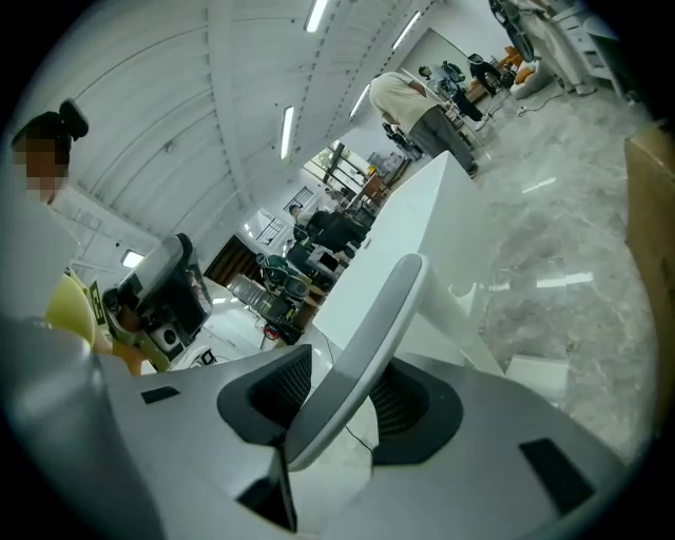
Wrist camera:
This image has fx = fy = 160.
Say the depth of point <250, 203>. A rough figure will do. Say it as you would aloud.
three hundred thirty-one centimetres
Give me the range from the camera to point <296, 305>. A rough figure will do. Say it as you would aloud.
three hundred forty centimetres
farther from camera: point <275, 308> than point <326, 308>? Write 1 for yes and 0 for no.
1
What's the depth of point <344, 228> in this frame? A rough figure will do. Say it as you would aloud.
one hundred sixty-four centimetres
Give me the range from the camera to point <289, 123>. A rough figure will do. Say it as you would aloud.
two hundred ten centimetres
